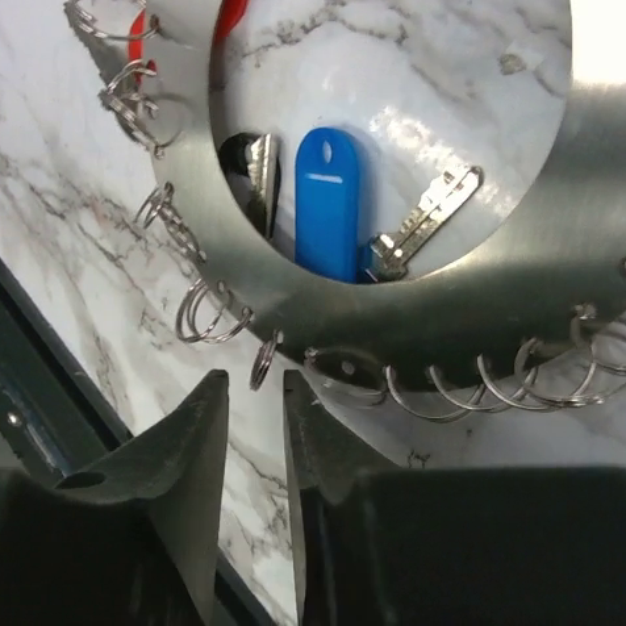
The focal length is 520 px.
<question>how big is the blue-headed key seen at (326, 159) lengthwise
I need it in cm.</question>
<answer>3.7</answer>
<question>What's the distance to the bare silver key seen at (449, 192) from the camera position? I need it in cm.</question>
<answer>11.2</answer>
